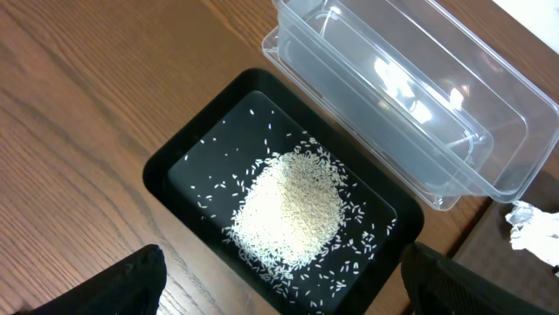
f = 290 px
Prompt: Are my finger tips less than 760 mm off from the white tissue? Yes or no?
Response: yes

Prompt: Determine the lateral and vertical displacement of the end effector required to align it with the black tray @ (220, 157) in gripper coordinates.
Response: Go 73 mm left and 78 mm down.

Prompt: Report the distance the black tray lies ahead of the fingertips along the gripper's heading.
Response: It's 235 mm.

